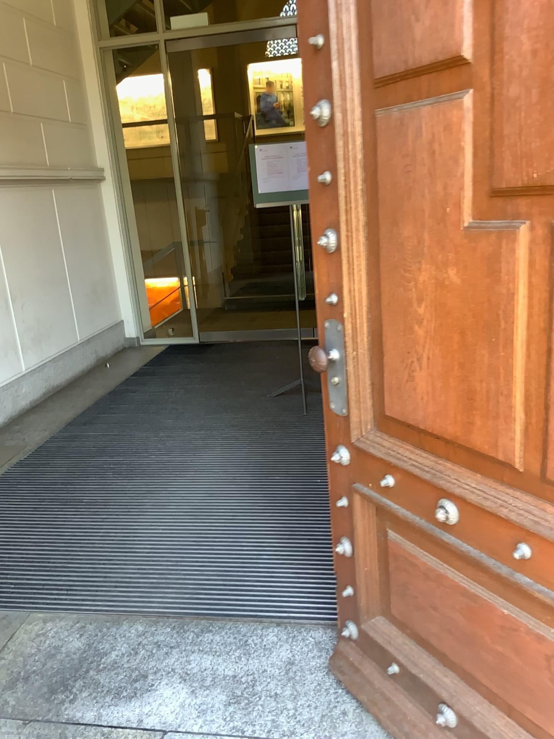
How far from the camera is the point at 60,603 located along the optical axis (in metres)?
2.40

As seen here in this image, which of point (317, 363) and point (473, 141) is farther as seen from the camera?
point (317, 363)

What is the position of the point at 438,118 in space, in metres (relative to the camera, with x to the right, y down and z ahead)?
(0.32, -0.47, 1.20)

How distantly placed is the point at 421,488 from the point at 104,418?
3.29 metres

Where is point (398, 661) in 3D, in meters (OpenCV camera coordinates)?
(0.34, 0.84, 1.72)

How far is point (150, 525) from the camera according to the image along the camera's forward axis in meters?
2.93

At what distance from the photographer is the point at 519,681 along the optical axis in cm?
134

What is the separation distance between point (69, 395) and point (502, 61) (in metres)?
4.42

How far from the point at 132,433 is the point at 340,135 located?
304cm

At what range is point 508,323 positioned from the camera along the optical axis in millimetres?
1167

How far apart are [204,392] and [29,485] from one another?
1565mm

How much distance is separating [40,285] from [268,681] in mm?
3868

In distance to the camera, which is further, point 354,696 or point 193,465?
point 193,465

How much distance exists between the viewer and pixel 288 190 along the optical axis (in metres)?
4.16

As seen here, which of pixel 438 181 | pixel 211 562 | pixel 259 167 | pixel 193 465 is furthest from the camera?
pixel 259 167

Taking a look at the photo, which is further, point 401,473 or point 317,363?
point 317,363

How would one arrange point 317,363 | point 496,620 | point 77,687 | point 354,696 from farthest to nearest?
point 77,687
point 354,696
point 317,363
point 496,620

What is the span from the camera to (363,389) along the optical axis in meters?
1.62

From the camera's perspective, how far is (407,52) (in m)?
1.23

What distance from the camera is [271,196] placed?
4.17 meters

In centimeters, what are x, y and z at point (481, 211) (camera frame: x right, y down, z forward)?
(39, -29, 116)

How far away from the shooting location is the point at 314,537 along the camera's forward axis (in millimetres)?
2736

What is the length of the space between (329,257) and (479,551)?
80 centimetres
